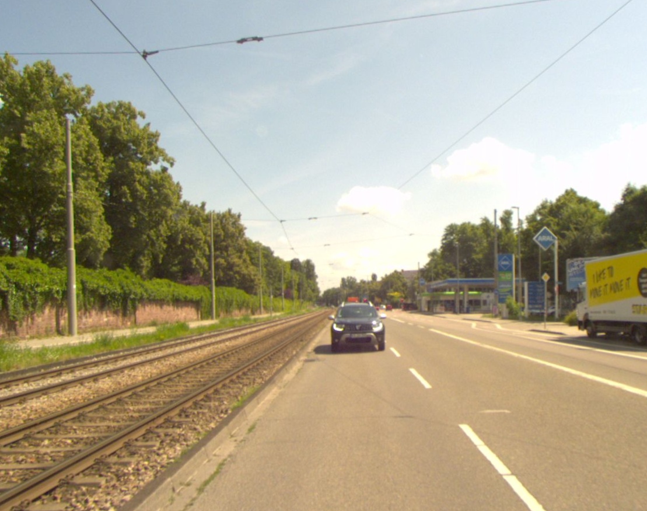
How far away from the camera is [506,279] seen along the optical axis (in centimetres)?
5634

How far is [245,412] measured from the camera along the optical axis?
7.94 metres

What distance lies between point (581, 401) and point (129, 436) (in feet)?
22.8

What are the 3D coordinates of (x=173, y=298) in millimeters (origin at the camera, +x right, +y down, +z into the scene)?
(-11098, 3460, 41115)

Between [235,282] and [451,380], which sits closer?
[451,380]

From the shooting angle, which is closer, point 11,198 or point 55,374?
point 55,374

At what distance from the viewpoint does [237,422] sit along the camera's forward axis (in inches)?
284

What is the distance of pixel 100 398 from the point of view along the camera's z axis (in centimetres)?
1034

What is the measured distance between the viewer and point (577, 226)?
45039 mm

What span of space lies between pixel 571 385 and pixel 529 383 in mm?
830

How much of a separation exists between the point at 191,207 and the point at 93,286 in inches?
989

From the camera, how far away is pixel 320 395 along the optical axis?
32.6ft

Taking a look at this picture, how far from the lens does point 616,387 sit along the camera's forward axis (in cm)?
948

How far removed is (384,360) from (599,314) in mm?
11133

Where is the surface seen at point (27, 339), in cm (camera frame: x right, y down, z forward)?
(-1212, 359, 2285)

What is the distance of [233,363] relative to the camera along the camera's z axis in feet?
52.9

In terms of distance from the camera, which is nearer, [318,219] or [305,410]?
[305,410]

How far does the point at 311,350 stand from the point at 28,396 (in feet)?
33.1

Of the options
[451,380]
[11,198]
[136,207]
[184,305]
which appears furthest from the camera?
[184,305]

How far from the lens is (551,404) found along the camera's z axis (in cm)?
807

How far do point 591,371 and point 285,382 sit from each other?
7139 millimetres

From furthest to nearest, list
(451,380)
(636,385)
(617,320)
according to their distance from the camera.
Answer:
1. (617,320)
2. (451,380)
3. (636,385)

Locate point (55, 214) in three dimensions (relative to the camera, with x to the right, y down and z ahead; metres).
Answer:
(-14.46, -2.06, 30.83)
